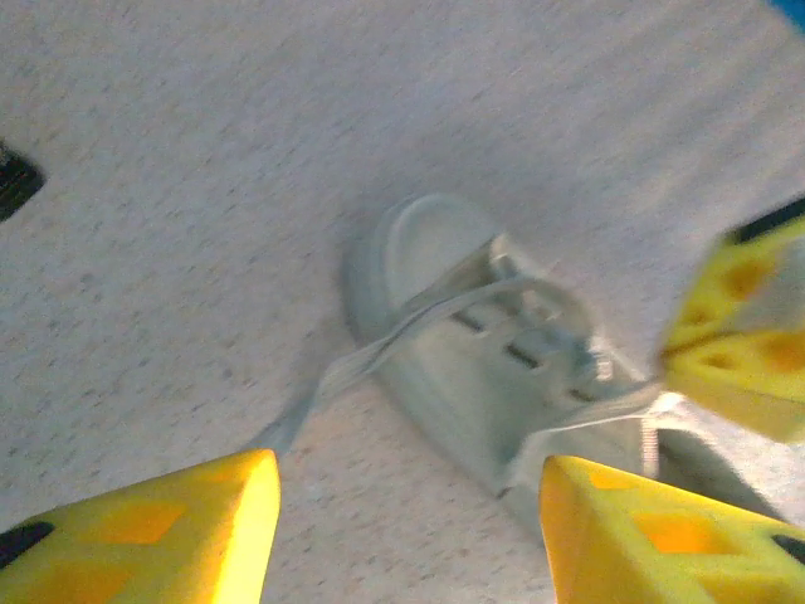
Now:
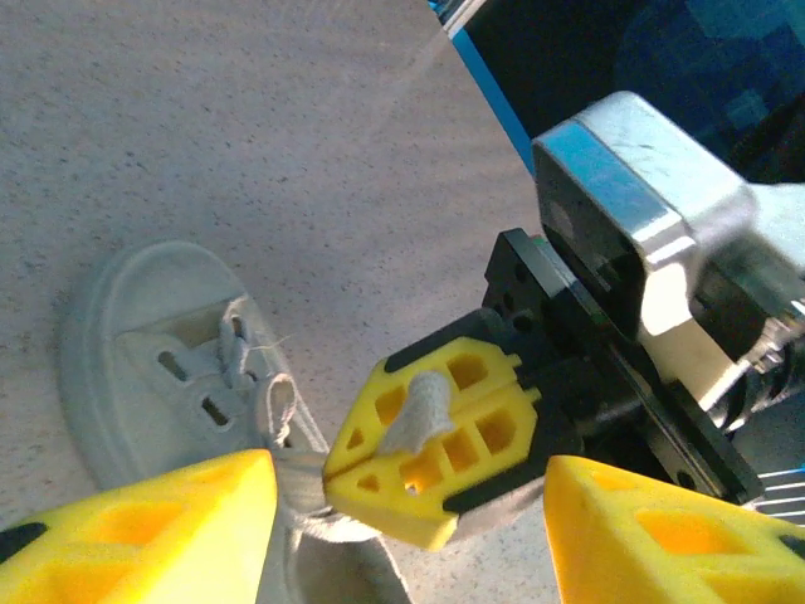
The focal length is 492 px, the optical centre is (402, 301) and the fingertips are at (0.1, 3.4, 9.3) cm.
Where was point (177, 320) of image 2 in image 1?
[452, 274]
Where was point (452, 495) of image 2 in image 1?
out of view
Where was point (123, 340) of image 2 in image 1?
[414, 305]
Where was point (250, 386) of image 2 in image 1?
[549, 323]
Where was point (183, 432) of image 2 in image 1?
[496, 381]
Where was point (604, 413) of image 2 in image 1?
out of view
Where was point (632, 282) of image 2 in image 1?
out of view
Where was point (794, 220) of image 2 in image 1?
out of view
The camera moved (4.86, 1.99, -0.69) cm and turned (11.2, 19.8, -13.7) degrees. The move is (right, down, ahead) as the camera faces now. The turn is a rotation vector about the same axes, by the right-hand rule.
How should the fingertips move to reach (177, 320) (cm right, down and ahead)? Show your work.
Match in image 1: (452, 274)
Lens distortion: small
With the camera's turn undone = (452, 274) rotated by (-11.2, -19.8, 13.7) degrees = (273, 363)
Shift in x = 273 - 177 = 96 px
Pixels from centre = 273 - 402 = -129 px
Depth = (focal length * move right - pixels from centre * move ahead) / shift = (492 * 4.86 - (-129) * (-0.69)) / 96 = (2391.12 - 89.01) / 96 = 2302.11 / 96 = 24.0 cm
Right of the camera = (x - centre x) * depth / focal length = (177 - 402) * 24.0 / 492 = -11.0 cm
Down from the camera = (y - centre y) * depth / focal length = (320 - 301) * 24.0 / 492 = 0.9 cm
From the fingertips = (right, down, depth) - fingertips = (-11.0, 0.9, 24.0) - (0.1, 3.4, 9.3) = (-11.1, -2.5, 14.7) cm
If I closed now, would that point be between the fingertips? no
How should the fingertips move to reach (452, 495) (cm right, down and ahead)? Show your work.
Match in image 1: out of view, so can't triangulate
Estimated depth ≈ 12.6 cm
Right of the camera = (x - centre x) * depth / focal length = (452 - 402) * 12.6 / 492 = 1.3 cm
Down from the camera = (y - centre y) * depth / focal length = (495 - 301) * 12.6 / 492 = 5.0 cm
From the fingertips = (right, down, depth) - fingertips = (1.3, 5.0, 12.6) - (0.1, 3.4, 9.3) = (1.2, 1.6, 3.3) cm
If I closed now, would that point be between the fingertips? no
